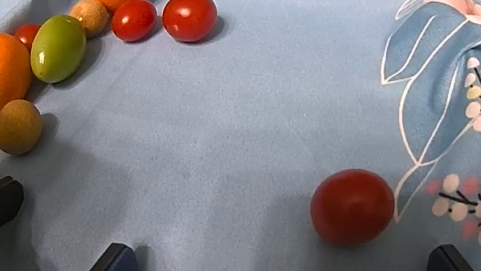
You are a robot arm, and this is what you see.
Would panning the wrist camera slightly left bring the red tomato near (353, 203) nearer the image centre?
no
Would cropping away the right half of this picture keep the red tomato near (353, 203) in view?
no
